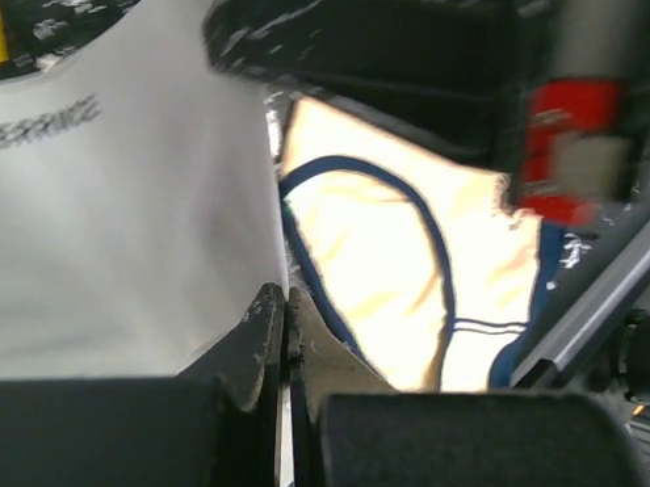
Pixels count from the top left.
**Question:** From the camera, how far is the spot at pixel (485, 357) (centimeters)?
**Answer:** 32 cm.

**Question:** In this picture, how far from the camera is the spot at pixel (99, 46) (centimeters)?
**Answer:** 21 cm.

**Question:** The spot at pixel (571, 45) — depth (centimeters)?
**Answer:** 6 cm.

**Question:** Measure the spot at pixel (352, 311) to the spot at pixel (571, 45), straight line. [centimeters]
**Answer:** 22 cm.

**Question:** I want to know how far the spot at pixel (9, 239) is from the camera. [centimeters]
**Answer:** 19 cm.

